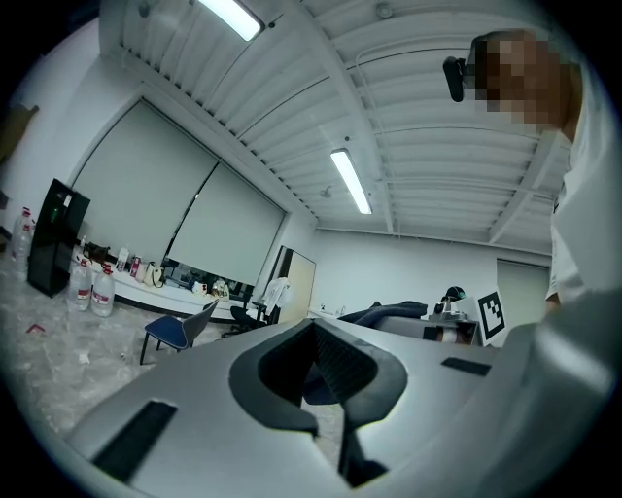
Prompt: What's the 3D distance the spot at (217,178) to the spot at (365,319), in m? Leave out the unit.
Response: 2.85

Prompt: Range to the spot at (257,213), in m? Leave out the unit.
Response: 2.81

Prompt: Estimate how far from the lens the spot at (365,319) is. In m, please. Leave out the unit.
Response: 0.17

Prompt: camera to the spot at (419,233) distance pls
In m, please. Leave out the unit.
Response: 2.49

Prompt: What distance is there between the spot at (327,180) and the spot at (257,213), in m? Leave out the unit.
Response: 1.51

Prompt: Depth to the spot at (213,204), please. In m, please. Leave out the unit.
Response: 2.13

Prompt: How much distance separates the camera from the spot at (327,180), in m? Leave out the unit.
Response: 2.39

